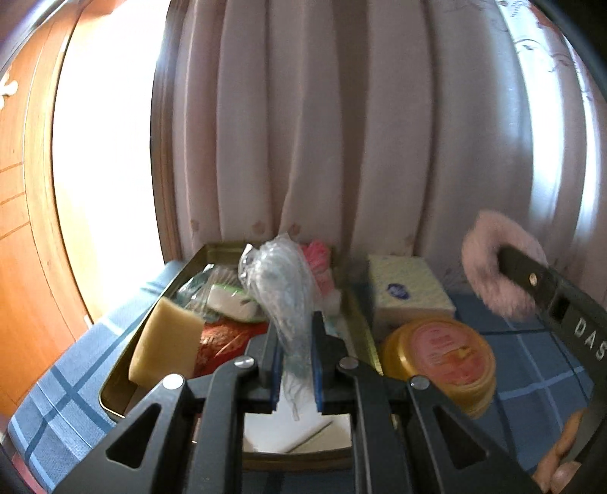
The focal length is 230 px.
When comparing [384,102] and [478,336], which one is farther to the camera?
[384,102]

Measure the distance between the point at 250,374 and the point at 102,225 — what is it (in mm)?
1056

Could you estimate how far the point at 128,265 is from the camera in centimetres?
74.5

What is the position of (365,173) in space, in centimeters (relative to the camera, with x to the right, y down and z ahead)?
(8.8, -11.0, 27.4)

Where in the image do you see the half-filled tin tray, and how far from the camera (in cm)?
(125, 372), 12.9 cm

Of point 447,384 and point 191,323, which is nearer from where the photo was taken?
point 447,384

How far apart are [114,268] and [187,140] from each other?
90.0cm

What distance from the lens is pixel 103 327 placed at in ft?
0.679

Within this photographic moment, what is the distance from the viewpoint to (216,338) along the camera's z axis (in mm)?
178

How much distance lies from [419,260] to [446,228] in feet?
0.206

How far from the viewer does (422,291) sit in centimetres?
23.0

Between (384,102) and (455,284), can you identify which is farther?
(455,284)

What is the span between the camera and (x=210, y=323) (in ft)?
0.642

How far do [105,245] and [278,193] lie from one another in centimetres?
94.9

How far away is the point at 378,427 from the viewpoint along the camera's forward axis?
0.047 metres

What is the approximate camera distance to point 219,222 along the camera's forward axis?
33.4 cm

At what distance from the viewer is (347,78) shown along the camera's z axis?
22.2cm

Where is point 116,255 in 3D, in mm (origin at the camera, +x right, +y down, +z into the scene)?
(-746, -19, 757)

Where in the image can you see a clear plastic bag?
(280, 288)
